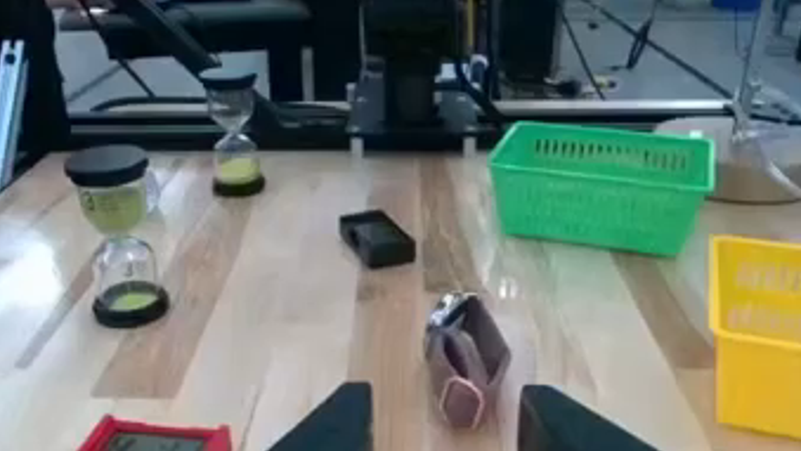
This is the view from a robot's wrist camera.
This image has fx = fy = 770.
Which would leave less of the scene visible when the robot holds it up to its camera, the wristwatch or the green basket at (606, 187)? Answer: The green basket.
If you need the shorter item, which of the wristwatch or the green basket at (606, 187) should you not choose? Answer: The green basket.
